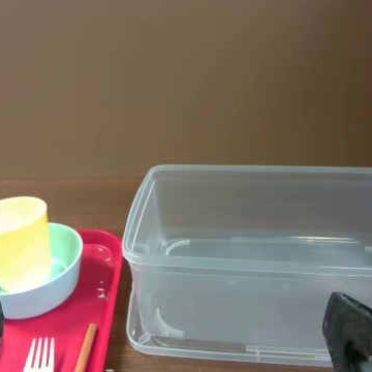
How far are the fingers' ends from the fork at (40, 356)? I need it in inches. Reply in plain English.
Right now, the fork at (40, 356) is 9.8 inches from the gripper tips.
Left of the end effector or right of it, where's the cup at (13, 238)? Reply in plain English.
Horizontally, the cup at (13, 238) is offset from the gripper to the left.
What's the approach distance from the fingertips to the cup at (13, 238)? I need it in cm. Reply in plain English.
Along the gripper's pointing direction, the cup at (13, 238) lies ahead of the fingertips by 19.2 centimeters.
